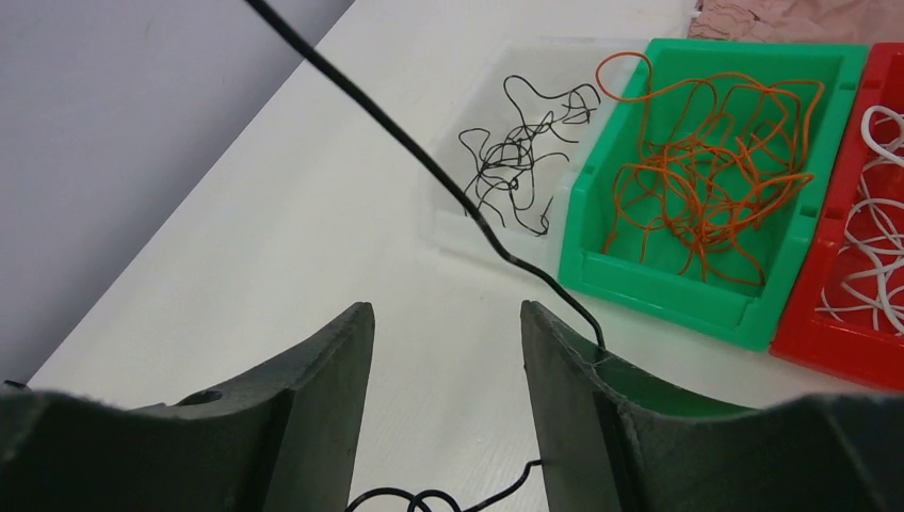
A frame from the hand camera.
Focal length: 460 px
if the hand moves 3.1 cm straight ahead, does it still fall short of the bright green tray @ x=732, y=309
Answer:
yes
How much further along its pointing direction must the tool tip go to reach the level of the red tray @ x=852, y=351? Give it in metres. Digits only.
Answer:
0.02
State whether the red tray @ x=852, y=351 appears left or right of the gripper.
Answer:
right
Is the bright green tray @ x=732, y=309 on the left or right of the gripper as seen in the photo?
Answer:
right
